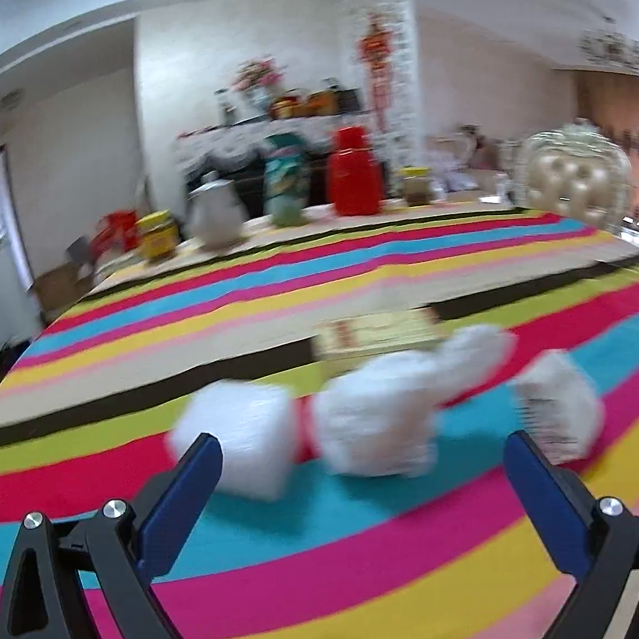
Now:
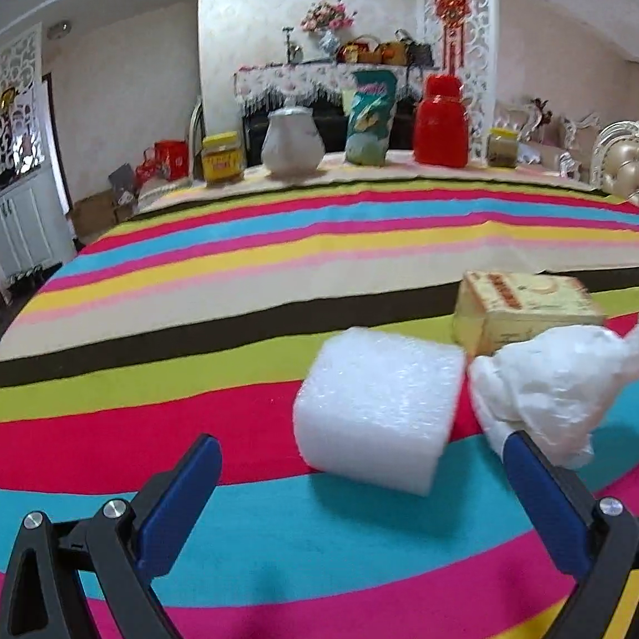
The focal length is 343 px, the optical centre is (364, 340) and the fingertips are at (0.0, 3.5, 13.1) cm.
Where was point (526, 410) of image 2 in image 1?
[339, 430]
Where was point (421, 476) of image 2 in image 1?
[261, 483]
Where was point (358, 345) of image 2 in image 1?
[220, 394]
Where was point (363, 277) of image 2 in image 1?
[260, 336]
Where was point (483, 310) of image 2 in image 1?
[322, 354]
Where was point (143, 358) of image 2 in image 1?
[93, 419]
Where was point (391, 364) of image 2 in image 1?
[236, 405]
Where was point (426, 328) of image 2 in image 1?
[297, 373]
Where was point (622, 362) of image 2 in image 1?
[424, 379]
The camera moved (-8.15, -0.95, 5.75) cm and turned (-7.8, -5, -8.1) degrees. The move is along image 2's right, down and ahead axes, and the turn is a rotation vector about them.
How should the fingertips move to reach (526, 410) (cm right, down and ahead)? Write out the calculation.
Same point in image 1: (339, 430)
Lens distortion: too large to triangulate
Depth ≈ 15.3 cm
Right of the camera ≈ 8.0 cm
Down from the camera ≈ 3.4 cm
Offset = (right, down, depth) − fingertips = (8.0, 3.4, 15.3) − (0.0, 3.5, 13.1) = (8.0, -0.1, 2.2) cm
If I closed now, would that point be between the fingertips? no
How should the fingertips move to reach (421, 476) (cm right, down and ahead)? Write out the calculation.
Same point in image 1: (261, 483)
Lens distortion: too large to triangulate
Depth ≈ 14.7 cm
Right of the camera ≈ 2.6 cm
Down from the camera ≈ 6.2 cm
Offset = (right, down, depth) − fingertips = (2.6, 6.2, 14.7) − (0.0, 3.5, 13.1) = (2.6, 2.7, 1.6) cm
If I closed now, would that point be between the fingertips? no
